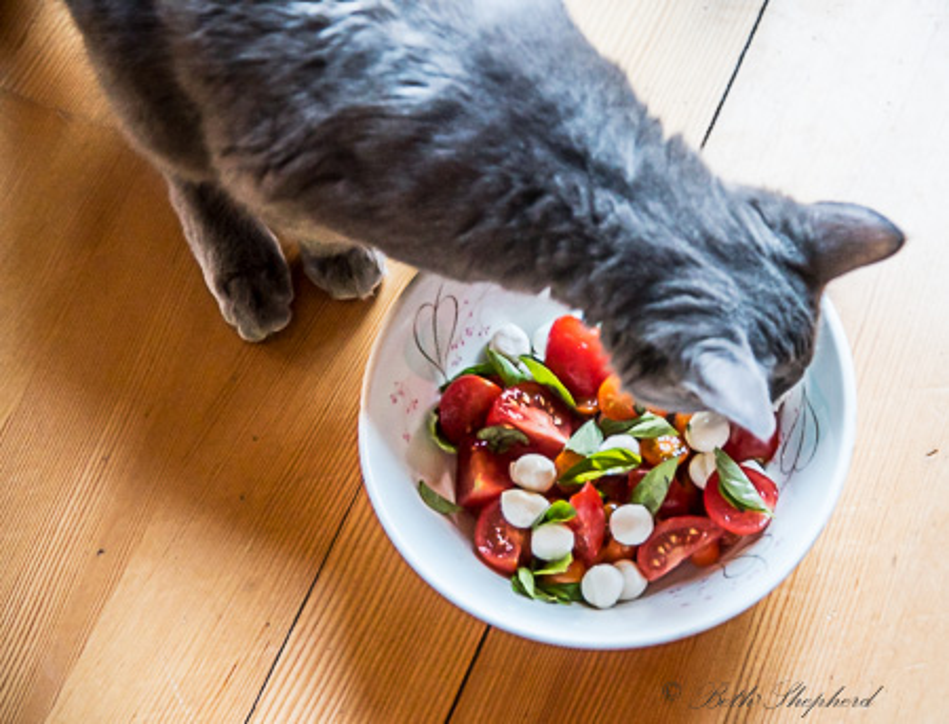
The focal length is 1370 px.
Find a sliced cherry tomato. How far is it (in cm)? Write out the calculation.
Location: (675, 543)
Endpoints: (640, 566), (711, 522)
Size in pixels = sqrt((711 - 640)^2 + (566 - 522)^2) = 84 px
Real size ≈ 4.2 cm
Depth = focal length * real size / size in pixels = 1370 * 4.2 / 84 = 68.5 cm
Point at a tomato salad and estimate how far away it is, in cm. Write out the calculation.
Location: (589, 471)
Endpoints: (433, 412), (758, 530)
Size in pixels = sqrt((758 - 433)^2 + (530 - 412)^2) = 346 px
Real size ≈ 17.6 cm
Depth = focal length * real size / size in pixels = 1370 * 17.6 / 346 = 69.7 cm
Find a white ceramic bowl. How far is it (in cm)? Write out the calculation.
Location: (448, 543)
Endpoints: (359, 425), (823, 526)
Size in pixels = sqrt((823 - 359)^2 + (526 - 425)^2) = 475 px
Real size ≈ 23.4 cm
Depth = focal length * real size / size in pixels = 1370 * 23.4 / 475 = 67.5 cm
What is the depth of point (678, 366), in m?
0.58
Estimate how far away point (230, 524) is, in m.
0.76
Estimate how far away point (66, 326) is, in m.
0.80
